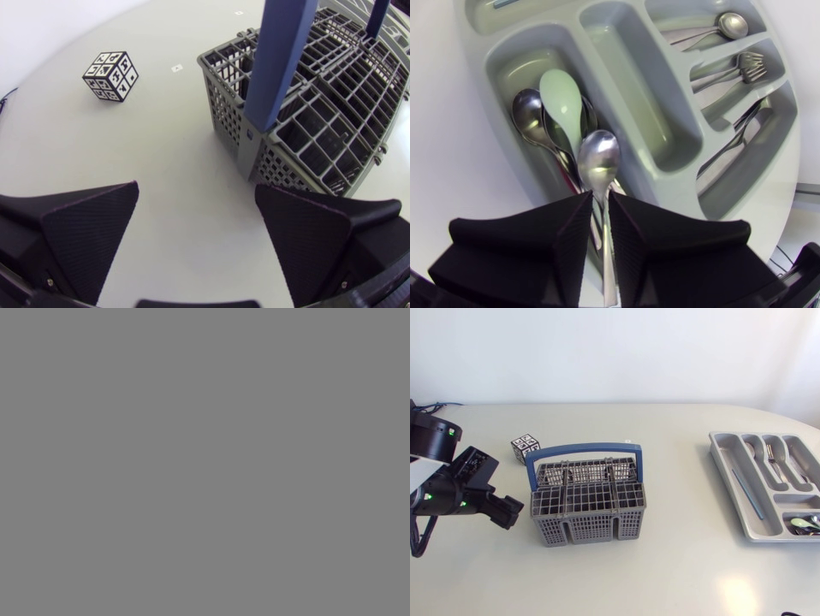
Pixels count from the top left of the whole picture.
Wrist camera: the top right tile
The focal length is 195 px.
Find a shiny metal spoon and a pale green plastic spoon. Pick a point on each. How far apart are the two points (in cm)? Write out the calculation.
Shiny metal spoon: pixel (598, 158), depth ≈ 10.8 cm
Pale green plastic spoon: pixel (561, 98), depth ≈ 11.2 cm
Gap in the image plane ≈ 4.2 cm
Depth gap = 11.2 - 10.8 = 0.4 cm
Total distance = √(gap in the image plane² + depth gap²) = √(4.2² + 0.4²) = 4.2 cm
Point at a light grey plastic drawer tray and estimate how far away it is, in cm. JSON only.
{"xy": [619, 77], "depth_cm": 14.2}
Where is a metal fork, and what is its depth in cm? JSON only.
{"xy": [747, 66], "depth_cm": 19.8}
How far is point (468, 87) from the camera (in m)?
0.121
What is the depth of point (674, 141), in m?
0.144
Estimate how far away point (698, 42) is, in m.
0.179
